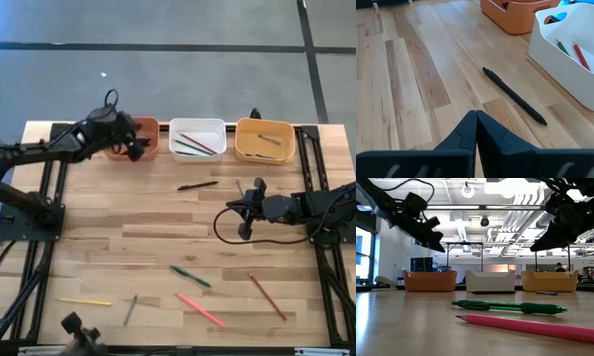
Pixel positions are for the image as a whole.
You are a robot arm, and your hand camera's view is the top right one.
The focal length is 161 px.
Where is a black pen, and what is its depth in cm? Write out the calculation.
Location: (513, 96)
Opposite edges: (482, 67), (546, 125)
Apparent size = √((546 - 482)² + (125 - 67)²) = 86 px
Physical size ≈ 14.3 cm
Distance from the camera = focal length · physical size / apparent size = 161 · 14.3 / 86 = 26.8 cm
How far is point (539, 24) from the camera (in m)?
0.282
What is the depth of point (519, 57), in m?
0.334
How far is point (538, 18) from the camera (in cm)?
30.1
